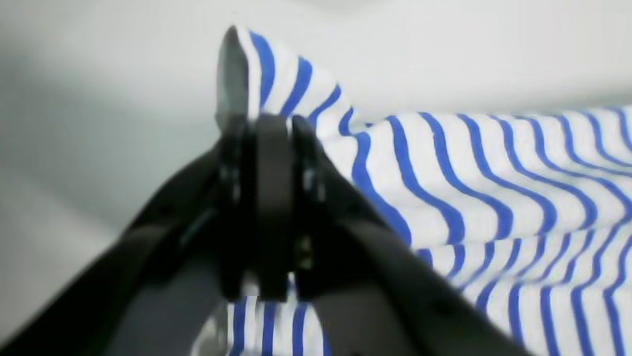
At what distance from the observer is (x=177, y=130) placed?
0.260m

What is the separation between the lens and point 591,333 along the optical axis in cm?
26.7

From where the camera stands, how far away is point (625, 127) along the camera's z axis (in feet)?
0.909

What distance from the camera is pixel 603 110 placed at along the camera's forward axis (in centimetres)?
27.9

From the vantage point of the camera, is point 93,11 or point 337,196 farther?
point 93,11

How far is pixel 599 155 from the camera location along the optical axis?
275 millimetres

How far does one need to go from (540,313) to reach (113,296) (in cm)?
26.6

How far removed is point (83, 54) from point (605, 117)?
326 mm

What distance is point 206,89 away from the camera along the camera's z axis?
0.267 m

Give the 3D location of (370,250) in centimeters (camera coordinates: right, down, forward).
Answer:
(0.9, 1.2, 7.6)

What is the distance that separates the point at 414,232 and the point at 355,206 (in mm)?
167

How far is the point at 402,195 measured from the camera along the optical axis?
251mm

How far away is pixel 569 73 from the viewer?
0.288 m

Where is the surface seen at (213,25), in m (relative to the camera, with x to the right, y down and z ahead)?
(-0.068, -0.101, 0.277)

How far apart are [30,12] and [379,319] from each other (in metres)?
0.322

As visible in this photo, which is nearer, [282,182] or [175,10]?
[282,182]
